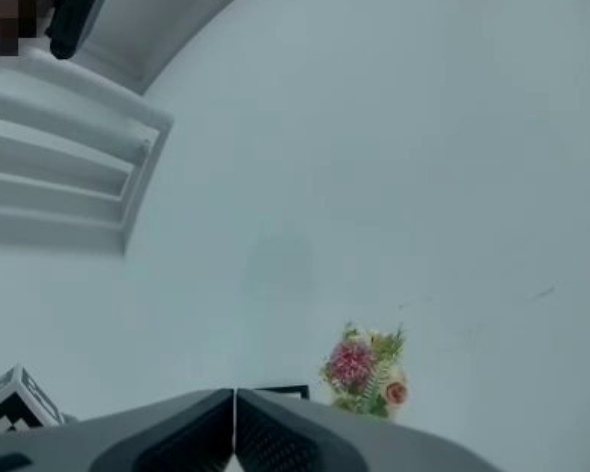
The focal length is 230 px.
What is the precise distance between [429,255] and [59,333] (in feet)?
3.433

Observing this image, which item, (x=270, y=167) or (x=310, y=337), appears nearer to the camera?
(x=310, y=337)

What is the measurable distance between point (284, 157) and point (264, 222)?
161 mm

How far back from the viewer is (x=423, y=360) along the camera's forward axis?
363 millimetres

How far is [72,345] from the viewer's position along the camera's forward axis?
481 millimetres

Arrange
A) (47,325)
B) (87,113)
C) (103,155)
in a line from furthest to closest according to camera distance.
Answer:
(103,155) → (87,113) → (47,325)

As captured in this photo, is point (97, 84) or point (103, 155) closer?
point (97, 84)

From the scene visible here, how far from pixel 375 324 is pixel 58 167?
1.208m

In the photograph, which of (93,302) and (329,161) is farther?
(93,302)

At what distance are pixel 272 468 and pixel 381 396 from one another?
26.1cm

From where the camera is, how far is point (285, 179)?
53.5 cm

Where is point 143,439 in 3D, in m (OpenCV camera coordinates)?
(-0.042, 0.060, 0.041)

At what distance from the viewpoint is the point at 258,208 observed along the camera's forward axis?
55.0 cm

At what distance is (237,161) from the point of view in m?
0.601

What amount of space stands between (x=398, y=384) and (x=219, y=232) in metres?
0.511

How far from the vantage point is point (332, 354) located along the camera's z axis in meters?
0.307

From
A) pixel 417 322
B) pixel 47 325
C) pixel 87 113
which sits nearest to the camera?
pixel 417 322

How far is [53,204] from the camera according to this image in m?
0.589

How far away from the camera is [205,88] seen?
71.6cm

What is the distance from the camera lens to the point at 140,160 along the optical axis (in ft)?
2.593

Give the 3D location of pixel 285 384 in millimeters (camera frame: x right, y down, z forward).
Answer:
(-7, 329, 451)

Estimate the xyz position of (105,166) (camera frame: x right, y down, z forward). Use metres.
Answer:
(-0.782, -0.339, 0.769)

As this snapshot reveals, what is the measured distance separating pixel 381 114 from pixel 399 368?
0.465 meters
